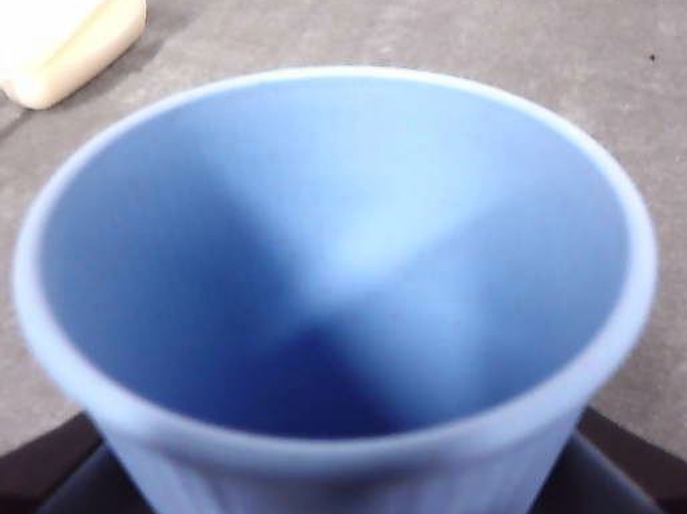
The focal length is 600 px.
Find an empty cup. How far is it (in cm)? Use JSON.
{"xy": [332, 302], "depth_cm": 12.4}
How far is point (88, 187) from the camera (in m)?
0.084
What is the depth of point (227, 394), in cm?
12.2
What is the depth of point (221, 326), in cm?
11.5
